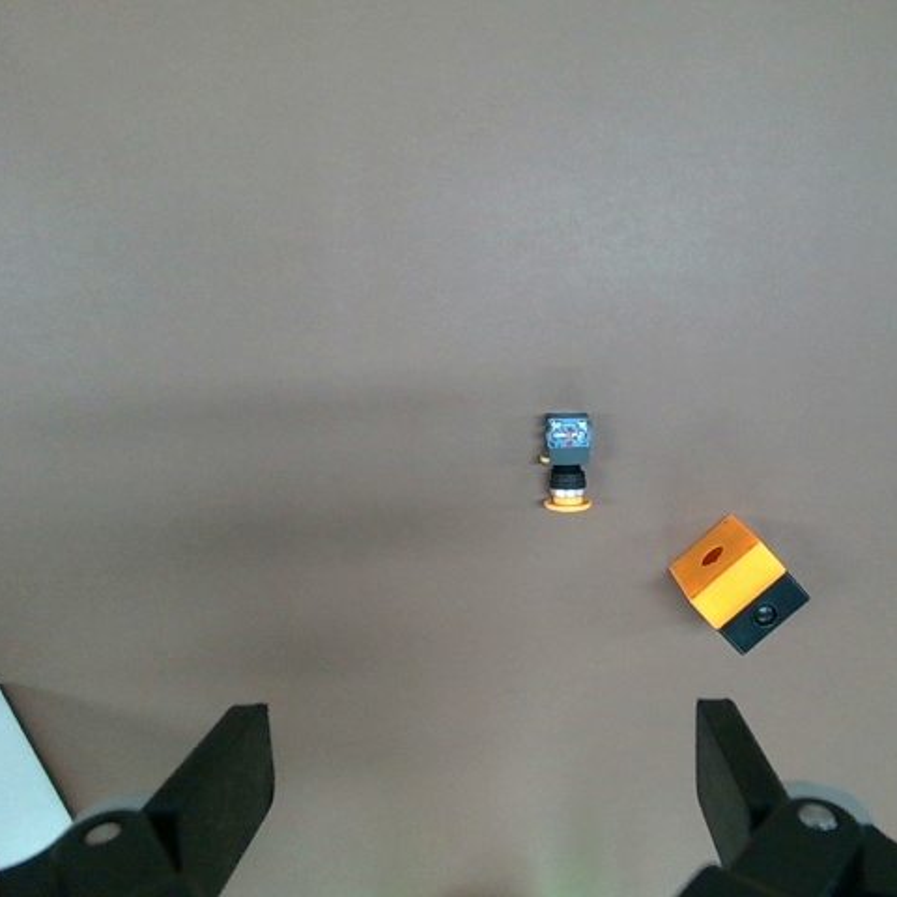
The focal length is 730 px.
Question: If the gripper moved left, as seen from its wrist camera, would that carry it toward the yellow-capped button at (570, 458)?
Answer: no

Question: If you stuck a marker halfway between the orange block at (733, 580) and the yellow-capped button at (570, 458), which side of the marker would the orange block at (733, 580) be on, right or left?
Answer: right

